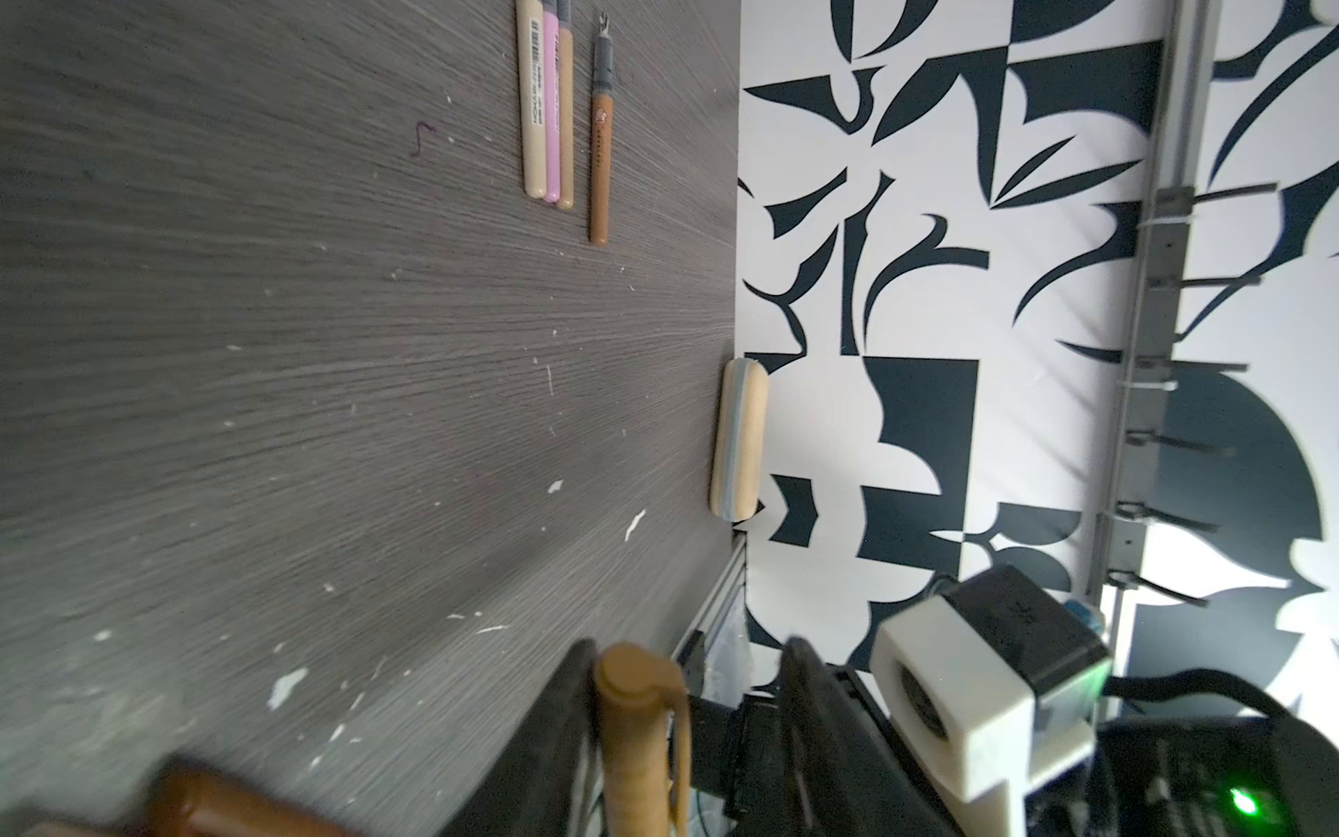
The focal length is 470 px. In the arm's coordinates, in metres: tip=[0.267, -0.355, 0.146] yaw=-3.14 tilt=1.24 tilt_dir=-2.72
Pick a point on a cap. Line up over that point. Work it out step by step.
Cap: pixel (637, 724)
Going straight down, the gripper lands at: (266, 572)
Error right in the image ≈ -0.014 m, after correcting for the viewing angle (in raw pixels, the point is right of the landing spot)
Error up in the image ≈ -0.002 m
Image right, in the arm's axes = (cos(yaw), sin(yaw)) = (cos(-3.14), sin(-3.14)) = (-1.000, -0.002)
Image up, in the arm's axes = (-sin(yaw), cos(yaw)) = (0.002, -1.000)
Move = error right × image right + error up × image up = -0.014 × (-1.000, -0.002) + (-0.002) × (0.002, -1.000) = (0.014, 0.002) m
Target = tip + move = (0.267, -0.355) + (0.014, 0.002) = (0.281, -0.353) m
Length of the move = √(0.014² + 0.002²) = 0.014 m
Lined up before moving (within 0.02 m)? 0.014 < 0.02, so yes
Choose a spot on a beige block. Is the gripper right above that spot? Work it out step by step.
Beige block: pixel (740, 434)
Going straight down, the gripper lands at: (266, 572)
Error right in the image ≈ 0.429 m
Error up in the image ≈ -0.016 m, after correcting for the viewing angle (in raw pixels, the point is above the landing spot)
Image right, in the arm's axes = (cos(yaw), sin(yaw)) = (cos(-3.14), sin(-3.14)) = (-1.000, -0.002)
Image up, in the arm's axes = (-sin(yaw), cos(yaw)) = (0.002, -1.000)
Move = error right × image right + error up × image up = 0.429 × (-1.000, -0.002) + (-0.016) × (0.002, -1.000) = (-0.429, 0.015) m
Target = tip + move = (0.267, -0.355) + (-0.429, 0.015) = (-0.162, -0.340) m
Length of the move = √((-0.429)² + 0.015²) = 0.429 m
Lined up (within 0.02 m)? 0.429 ≥ 0.02, so no
